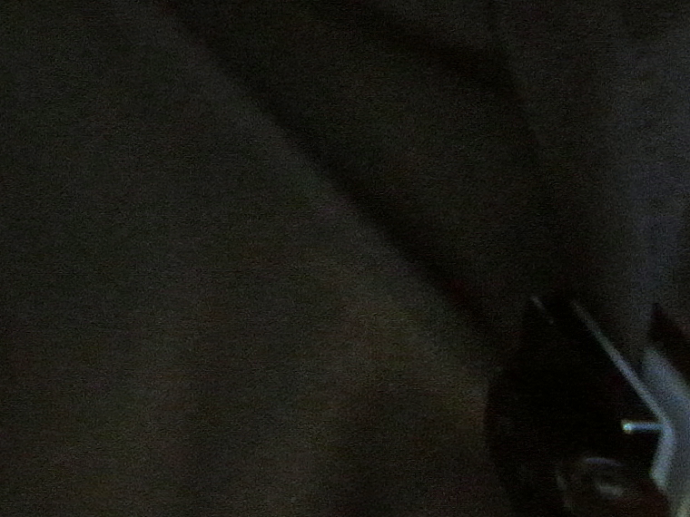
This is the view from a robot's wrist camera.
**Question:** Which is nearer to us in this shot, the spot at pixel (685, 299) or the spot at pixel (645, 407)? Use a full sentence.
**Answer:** Between the spot at pixel (685, 299) and the spot at pixel (645, 407), the one more in the foreground is the spot at pixel (645, 407).

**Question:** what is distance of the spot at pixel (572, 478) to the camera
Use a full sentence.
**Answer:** By my estimate, the spot at pixel (572, 478) is 12.0 centimetres from the camera.

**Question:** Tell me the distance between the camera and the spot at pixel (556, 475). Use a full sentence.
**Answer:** The distance between the lens and the spot at pixel (556, 475) is 12.2 centimetres.

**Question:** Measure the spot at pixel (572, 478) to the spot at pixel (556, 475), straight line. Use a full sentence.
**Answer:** A straight line from the spot at pixel (572, 478) to the spot at pixel (556, 475) would be 0.2 centimetres long.

